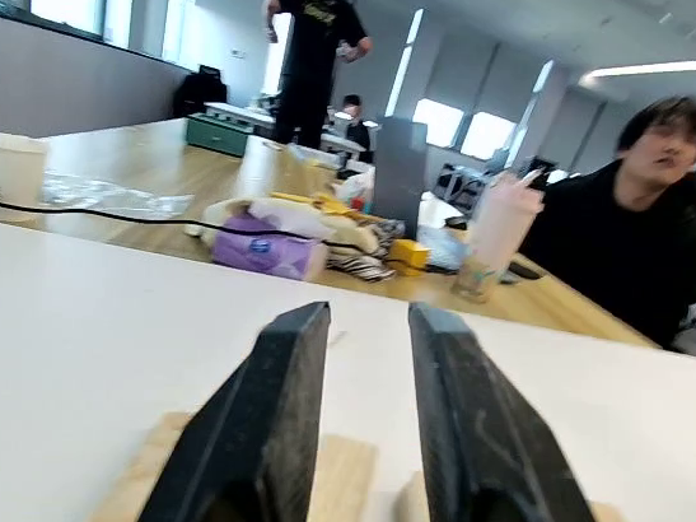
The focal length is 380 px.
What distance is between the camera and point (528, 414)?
0.195 feet

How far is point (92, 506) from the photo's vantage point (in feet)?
0.567

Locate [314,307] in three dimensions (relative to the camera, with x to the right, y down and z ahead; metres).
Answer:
(-0.008, 0.011, 0.088)

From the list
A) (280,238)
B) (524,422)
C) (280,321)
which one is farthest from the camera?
(280,238)

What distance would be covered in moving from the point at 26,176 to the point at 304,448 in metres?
0.549

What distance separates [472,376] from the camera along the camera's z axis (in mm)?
63

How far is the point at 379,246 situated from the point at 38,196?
0.436 metres

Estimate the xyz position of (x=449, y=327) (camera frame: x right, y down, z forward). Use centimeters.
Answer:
(2.0, 1.3, 7.5)

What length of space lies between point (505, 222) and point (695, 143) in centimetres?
65.6

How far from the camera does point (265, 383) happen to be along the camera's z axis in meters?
0.063

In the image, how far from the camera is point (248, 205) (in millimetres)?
500

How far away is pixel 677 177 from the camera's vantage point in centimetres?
87.7

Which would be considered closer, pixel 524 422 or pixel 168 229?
pixel 524 422

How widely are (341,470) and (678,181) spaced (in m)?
1.097

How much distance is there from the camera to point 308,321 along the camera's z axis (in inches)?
3.15

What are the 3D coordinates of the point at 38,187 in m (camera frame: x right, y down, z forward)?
(-0.366, -0.086, 0.471)

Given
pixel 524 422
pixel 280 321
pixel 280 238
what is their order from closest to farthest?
pixel 524 422 → pixel 280 321 → pixel 280 238

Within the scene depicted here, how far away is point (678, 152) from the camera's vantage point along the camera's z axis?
2.812ft

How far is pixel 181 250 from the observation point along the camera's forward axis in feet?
1.490

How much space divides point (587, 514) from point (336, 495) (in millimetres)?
164

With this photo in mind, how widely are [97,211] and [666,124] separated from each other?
1.124 m

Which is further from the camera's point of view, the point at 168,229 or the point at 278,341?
the point at 168,229

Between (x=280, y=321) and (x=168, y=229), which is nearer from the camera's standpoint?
(x=280, y=321)
